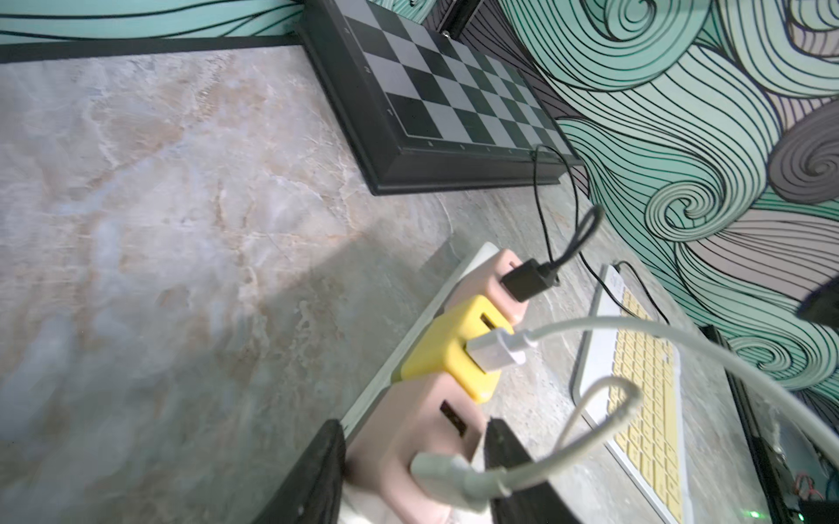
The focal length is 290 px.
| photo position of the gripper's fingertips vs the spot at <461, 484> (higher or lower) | higher |
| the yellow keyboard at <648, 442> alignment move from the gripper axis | 217 millimetres right, 170 millimetres down |
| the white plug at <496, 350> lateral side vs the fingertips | right |
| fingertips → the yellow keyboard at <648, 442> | 297 millimetres |
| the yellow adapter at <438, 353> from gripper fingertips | 31 millimetres |
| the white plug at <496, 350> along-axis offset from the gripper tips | 26 millimetres |
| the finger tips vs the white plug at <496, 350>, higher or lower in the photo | lower |
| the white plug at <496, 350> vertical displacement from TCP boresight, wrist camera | 10 millimetres up |
